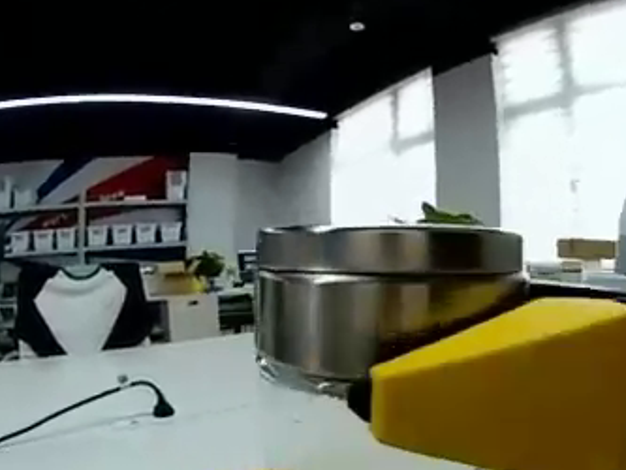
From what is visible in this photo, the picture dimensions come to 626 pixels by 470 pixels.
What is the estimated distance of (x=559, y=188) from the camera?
2.088m

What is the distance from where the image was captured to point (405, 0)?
2.527 m

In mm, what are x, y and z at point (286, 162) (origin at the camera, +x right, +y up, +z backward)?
(-394, 1033, -5602)

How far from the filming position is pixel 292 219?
5354 millimetres

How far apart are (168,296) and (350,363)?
3.036 meters

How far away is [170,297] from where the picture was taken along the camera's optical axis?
8.912 ft

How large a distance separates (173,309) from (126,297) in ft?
5.289

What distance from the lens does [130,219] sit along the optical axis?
4663 millimetres

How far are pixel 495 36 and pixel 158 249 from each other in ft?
14.008

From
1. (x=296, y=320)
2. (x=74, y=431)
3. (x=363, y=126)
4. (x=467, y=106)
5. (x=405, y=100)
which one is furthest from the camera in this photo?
(x=363, y=126)

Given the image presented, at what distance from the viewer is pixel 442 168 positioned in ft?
9.689

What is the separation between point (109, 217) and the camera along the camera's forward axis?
4.548 metres

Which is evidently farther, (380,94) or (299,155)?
(299,155)

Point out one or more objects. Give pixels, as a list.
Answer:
- black cable (32, 425)

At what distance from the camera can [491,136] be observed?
99.40 inches

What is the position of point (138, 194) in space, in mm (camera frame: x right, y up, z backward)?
(-2300, 589, -4824)

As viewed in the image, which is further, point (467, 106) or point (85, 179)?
point (85, 179)

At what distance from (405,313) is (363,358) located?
0.035 ft
